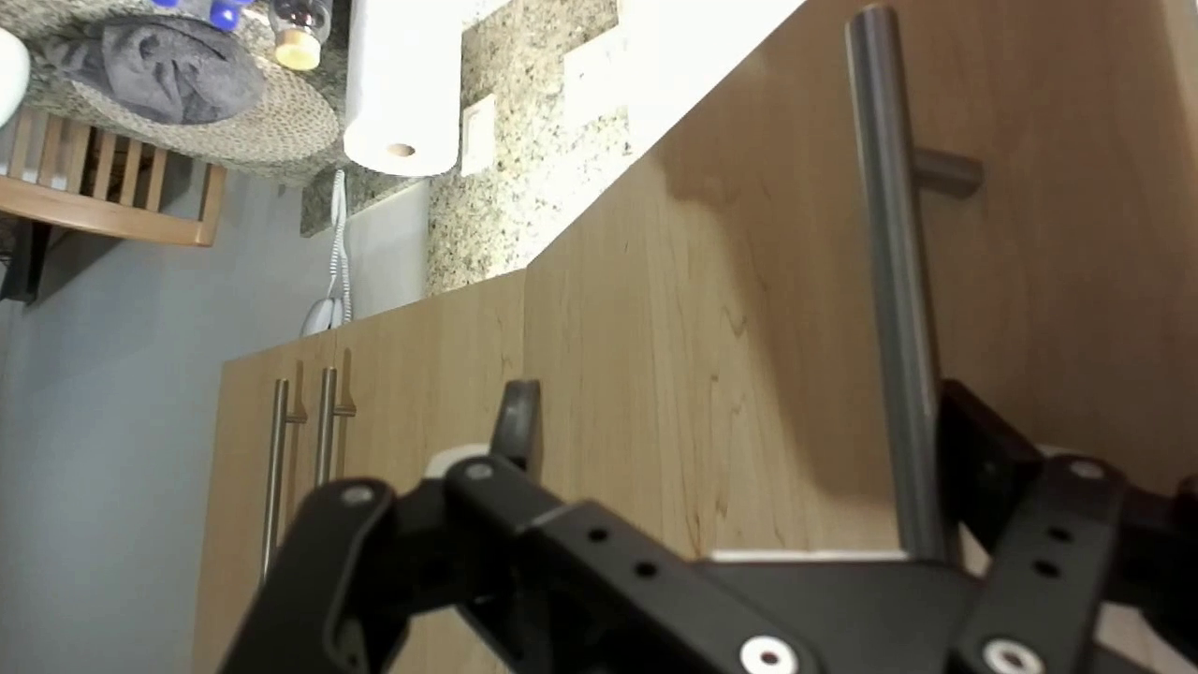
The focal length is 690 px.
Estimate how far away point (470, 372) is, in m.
0.539
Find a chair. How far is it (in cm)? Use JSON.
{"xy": [102, 212], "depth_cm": 143.0}
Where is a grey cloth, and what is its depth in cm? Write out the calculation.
Location: (169, 70)
Opposite edges: (50, 63), (264, 76)
Apparent size = √((264 - 50)² + (76 - 63)²) = 214 px
Physical size ≈ 29.8 cm
Distance from the camera = focal length × physical size / apparent size = 690 × 29.8 / 214 = 96.1 cm
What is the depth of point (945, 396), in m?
0.146
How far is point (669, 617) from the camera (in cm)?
7.5
